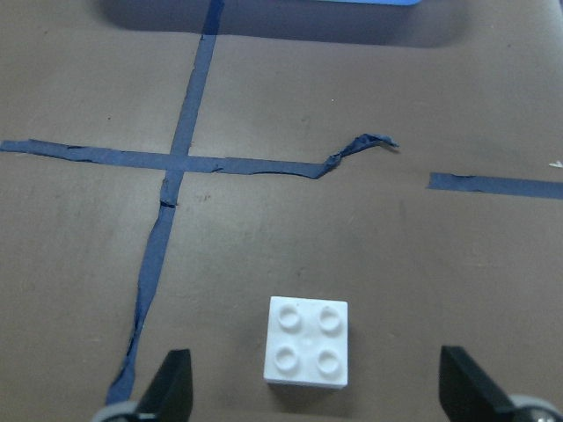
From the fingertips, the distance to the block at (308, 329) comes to 12 mm.
